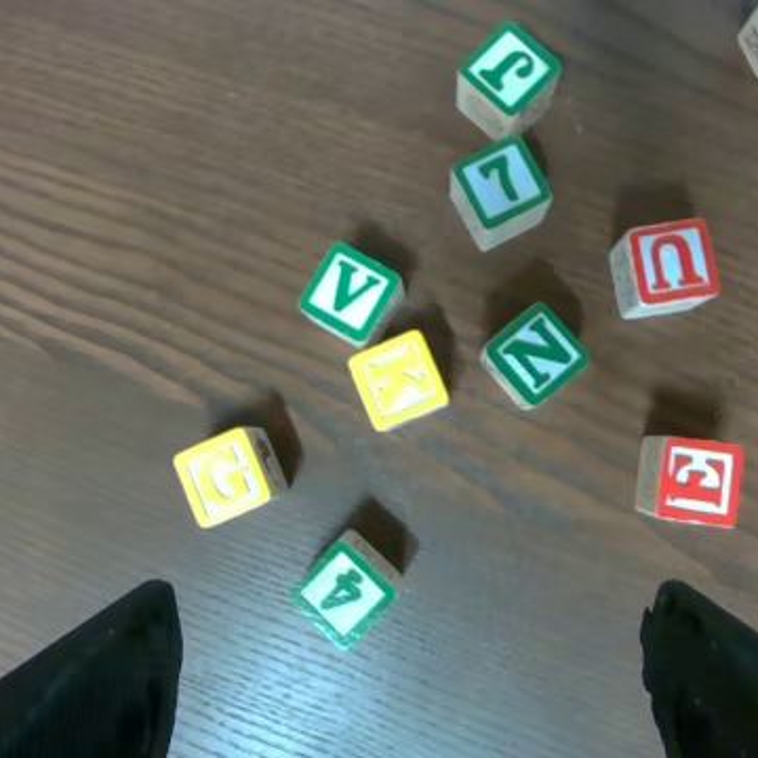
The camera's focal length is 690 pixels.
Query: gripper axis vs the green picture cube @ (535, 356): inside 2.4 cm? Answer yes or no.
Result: No.
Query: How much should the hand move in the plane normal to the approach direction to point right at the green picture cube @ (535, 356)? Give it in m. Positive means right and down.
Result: 0.048, 0.032
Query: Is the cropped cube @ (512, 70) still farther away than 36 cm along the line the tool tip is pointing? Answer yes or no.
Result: No.
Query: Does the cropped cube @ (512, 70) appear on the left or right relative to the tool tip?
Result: right
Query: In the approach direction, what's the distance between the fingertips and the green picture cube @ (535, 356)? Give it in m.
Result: 0.162
